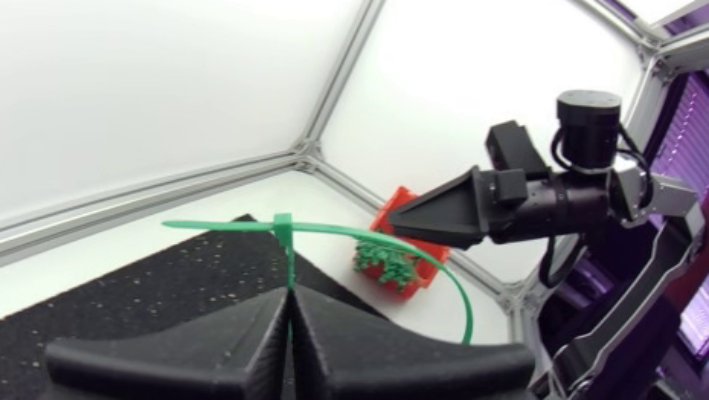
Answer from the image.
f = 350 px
farther one between point x=551, y=197 and point x=98, y=241 ... point x=98, y=241
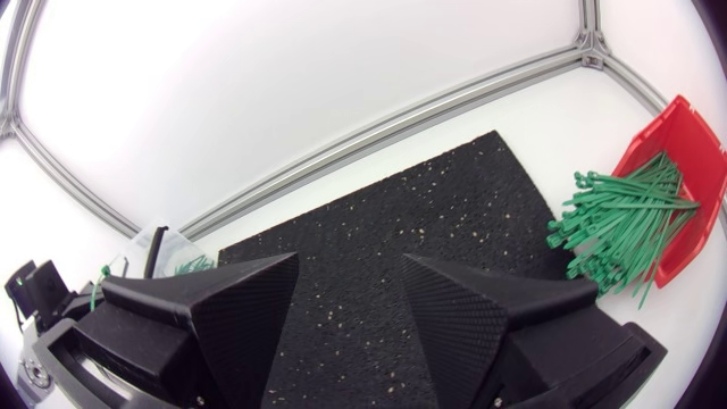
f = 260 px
farther one between point x=198, y=182 and point x=167, y=19 ... point x=198, y=182
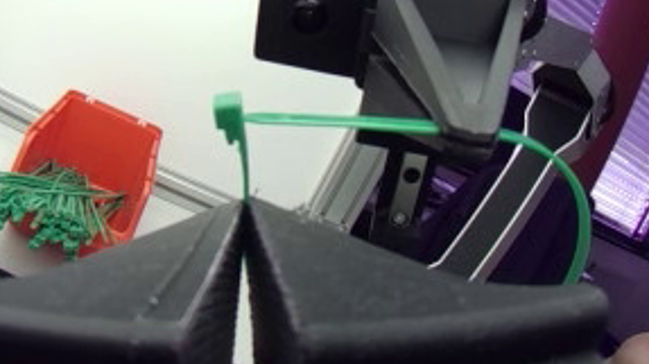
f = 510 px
farther one between point x=620, y=297 and point x=1, y=35 ... point x=620, y=297
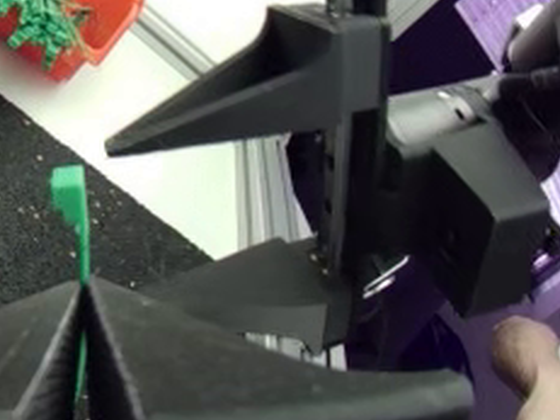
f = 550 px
farther one between point x=534, y=100 and point x=469, y=10 ... point x=469, y=10
